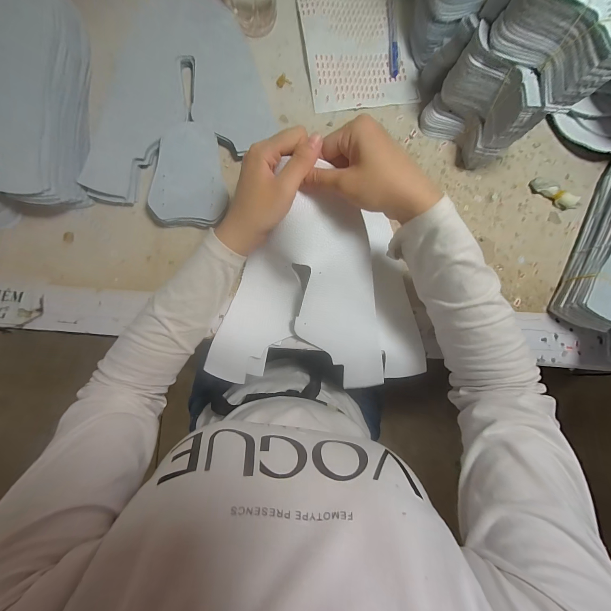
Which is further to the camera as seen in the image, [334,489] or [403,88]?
[403,88]

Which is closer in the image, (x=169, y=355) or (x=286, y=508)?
(x=286, y=508)

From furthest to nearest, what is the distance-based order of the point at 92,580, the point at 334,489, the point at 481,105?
1. the point at 481,105
2. the point at 334,489
3. the point at 92,580

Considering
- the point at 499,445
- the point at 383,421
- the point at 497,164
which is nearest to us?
the point at 499,445

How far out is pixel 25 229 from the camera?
331 mm

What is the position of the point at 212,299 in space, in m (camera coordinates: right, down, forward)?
(-0.094, -0.006, 0.271)

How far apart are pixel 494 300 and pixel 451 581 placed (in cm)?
20.0

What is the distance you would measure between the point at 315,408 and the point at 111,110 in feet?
1.48

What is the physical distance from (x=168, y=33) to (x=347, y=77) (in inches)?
9.27

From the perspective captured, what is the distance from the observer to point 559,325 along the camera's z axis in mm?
343

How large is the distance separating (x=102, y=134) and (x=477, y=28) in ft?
1.39

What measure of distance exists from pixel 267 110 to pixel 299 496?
0.43 metres

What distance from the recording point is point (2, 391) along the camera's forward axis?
130.6 centimetres

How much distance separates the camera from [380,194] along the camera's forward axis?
21.3cm

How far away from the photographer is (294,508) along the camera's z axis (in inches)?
7.12

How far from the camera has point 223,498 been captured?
0.18 meters

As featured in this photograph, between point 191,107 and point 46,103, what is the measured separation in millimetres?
152

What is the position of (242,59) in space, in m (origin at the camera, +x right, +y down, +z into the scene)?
(-0.083, -0.322, 0.351)

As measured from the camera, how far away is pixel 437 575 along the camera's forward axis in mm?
156

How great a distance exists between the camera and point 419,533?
0.572 feet

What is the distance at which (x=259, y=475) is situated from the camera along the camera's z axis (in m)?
0.20

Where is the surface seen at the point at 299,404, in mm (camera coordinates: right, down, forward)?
(-8, 126, 341)

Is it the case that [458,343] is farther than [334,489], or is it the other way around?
[458,343]
